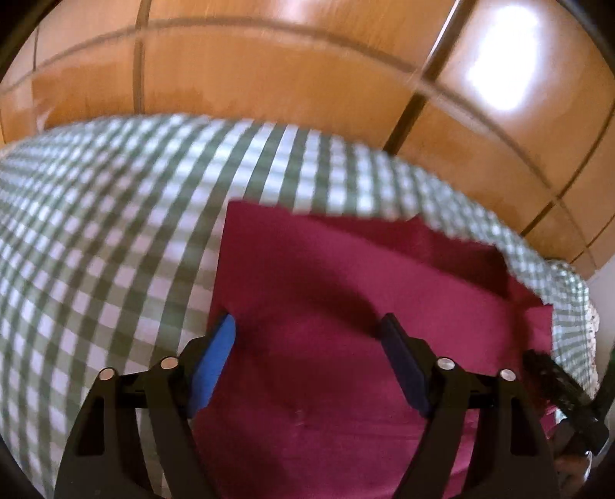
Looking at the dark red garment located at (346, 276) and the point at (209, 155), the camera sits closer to the dark red garment located at (346, 276).
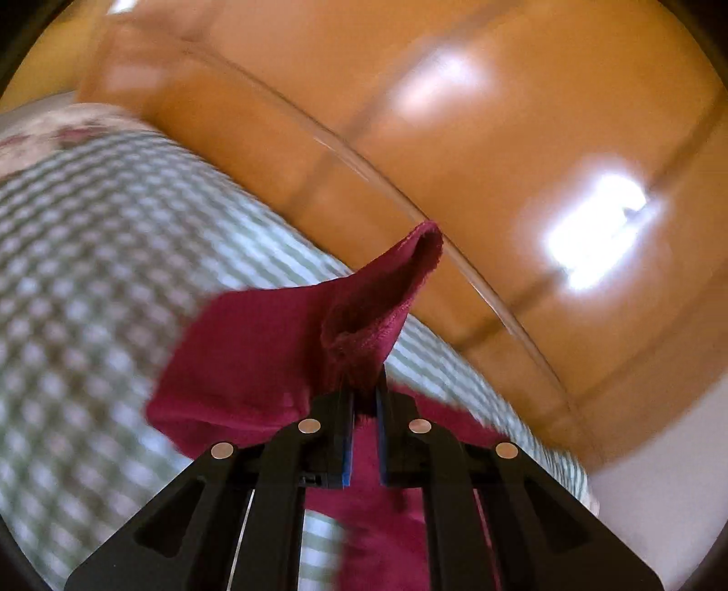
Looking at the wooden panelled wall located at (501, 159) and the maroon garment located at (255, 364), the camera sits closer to the maroon garment.
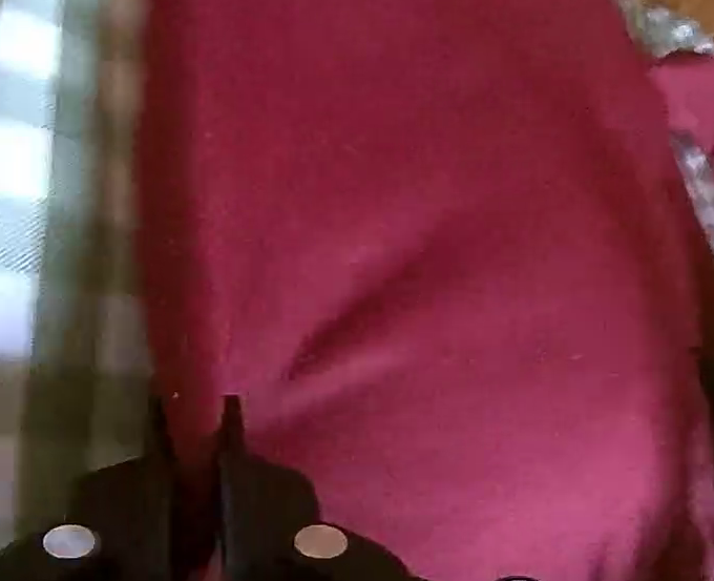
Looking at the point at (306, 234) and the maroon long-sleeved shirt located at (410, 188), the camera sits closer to the point at (306, 234).
